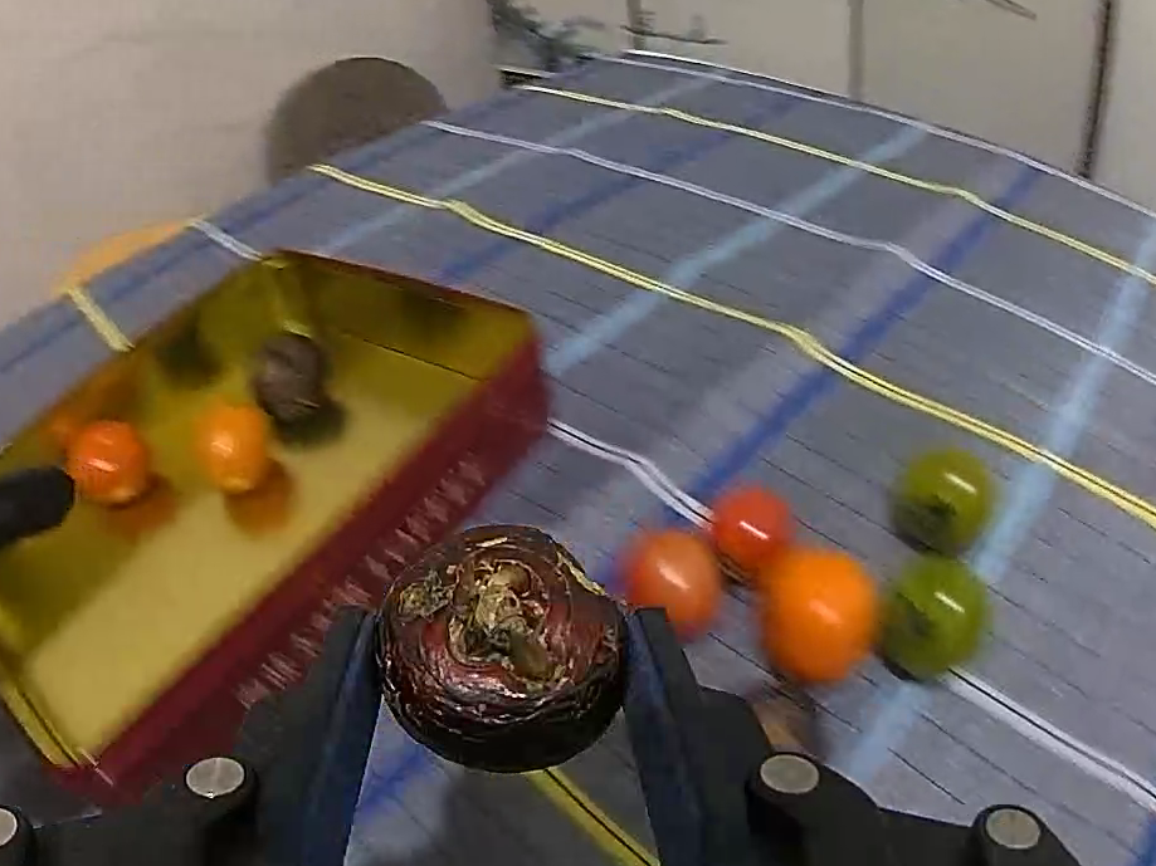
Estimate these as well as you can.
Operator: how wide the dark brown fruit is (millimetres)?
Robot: 37 millimetres
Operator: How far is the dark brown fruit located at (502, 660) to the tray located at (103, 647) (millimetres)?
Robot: 229 millimetres
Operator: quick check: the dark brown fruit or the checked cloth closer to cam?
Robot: the dark brown fruit
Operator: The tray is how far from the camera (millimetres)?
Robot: 265 millimetres
